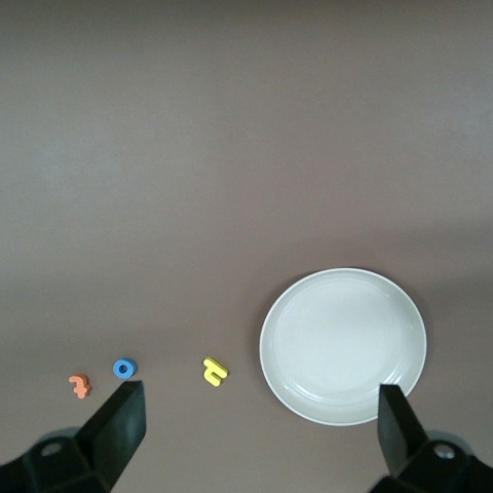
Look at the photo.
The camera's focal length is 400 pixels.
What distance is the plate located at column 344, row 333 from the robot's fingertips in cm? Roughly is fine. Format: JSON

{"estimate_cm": 34}

